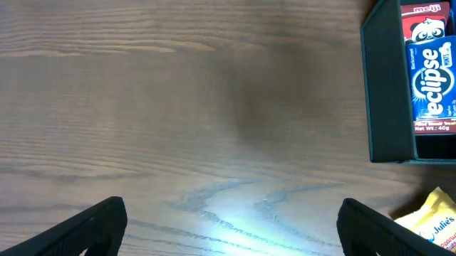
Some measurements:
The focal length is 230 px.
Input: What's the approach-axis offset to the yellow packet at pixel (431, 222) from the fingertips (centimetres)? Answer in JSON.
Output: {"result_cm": 10.7}
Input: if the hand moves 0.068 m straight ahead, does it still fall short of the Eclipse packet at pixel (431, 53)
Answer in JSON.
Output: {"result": true}
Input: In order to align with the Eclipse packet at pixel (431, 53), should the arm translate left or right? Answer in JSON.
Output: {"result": "right"}
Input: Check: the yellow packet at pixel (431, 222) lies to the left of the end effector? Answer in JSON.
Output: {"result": false}
